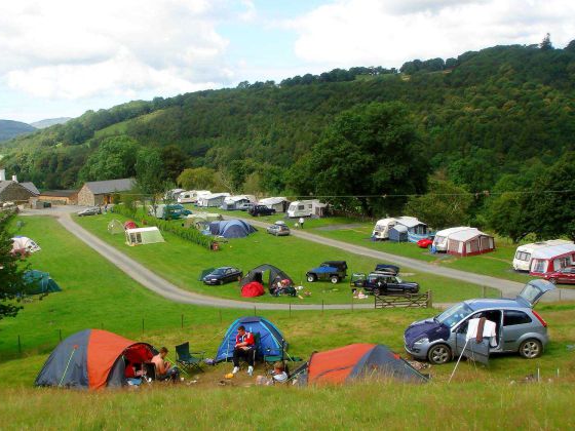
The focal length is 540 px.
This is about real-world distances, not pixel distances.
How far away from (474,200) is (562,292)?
1914 inches

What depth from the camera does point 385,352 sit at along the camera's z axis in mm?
11289

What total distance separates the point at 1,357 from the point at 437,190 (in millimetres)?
48692

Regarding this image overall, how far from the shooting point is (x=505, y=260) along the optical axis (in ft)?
119

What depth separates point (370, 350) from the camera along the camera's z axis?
11362 millimetres

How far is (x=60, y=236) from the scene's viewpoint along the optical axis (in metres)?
53.9

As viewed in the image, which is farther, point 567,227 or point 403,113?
point 403,113

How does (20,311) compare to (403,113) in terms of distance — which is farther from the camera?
(403,113)

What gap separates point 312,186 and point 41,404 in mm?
56772

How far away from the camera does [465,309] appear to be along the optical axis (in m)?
13.2

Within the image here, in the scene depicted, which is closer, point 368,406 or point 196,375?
point 368,406

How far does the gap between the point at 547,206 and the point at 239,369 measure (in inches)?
1200

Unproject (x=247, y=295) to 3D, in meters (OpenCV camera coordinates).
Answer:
(-2.18, 4.38, 29.89)

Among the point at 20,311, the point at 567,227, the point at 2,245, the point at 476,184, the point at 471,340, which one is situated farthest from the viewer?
the point at 476,184

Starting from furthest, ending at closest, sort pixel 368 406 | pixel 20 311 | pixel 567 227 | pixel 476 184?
pixel 476 184 > pixel 567 227 > pixel 20 311 > pixel 368 406

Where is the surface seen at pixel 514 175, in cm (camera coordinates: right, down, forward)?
(3115, -542, 7401)

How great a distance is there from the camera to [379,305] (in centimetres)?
2484

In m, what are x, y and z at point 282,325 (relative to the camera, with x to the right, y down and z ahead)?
(-0.16, 3.79, 18.61)

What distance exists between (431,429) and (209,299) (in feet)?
78.8

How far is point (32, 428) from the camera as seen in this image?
7.94 meters

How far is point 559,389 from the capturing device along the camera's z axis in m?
8.57

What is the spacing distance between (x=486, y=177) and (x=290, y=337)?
229ft

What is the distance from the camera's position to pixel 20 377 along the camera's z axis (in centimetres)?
1467
